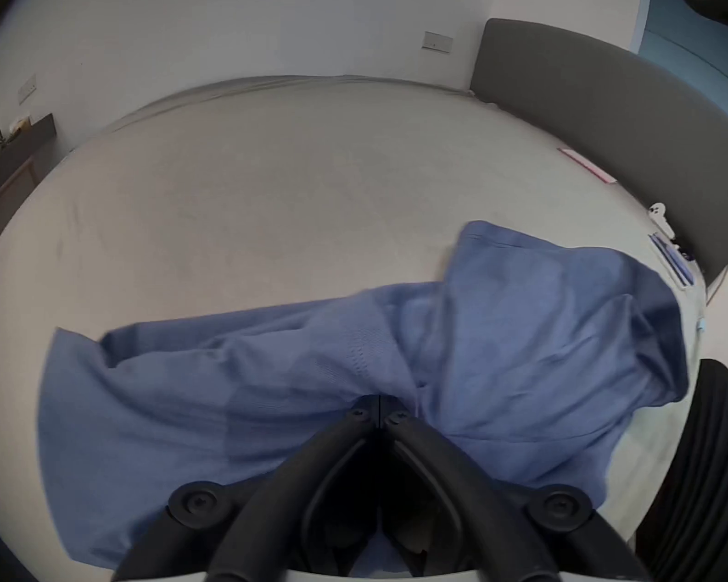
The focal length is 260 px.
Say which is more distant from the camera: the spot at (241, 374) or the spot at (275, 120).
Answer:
spot at (275, 120)
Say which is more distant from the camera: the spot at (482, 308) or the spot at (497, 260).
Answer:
spot at (497, 260)
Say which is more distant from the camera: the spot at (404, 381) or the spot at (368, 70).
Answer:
spot at (368, 70)
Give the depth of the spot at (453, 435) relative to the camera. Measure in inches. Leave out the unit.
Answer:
4.6
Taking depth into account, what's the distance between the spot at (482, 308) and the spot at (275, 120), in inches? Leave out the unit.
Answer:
19.6
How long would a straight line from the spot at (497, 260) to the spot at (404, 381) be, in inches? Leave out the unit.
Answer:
5.1
